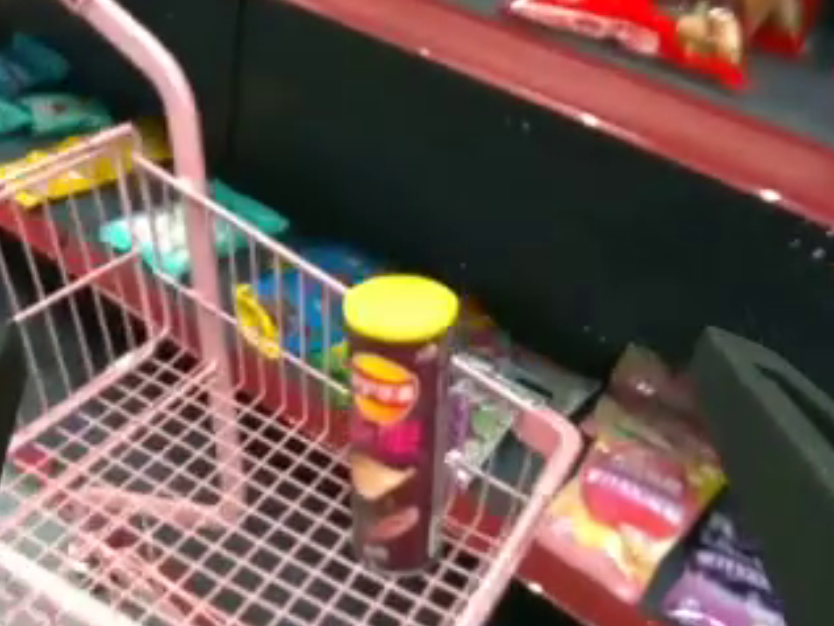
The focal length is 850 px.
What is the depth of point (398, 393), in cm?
52.1
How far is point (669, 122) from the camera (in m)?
0.533
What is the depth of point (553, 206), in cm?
93.0
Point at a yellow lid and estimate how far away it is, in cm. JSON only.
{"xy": [395, 309], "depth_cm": 51.9}
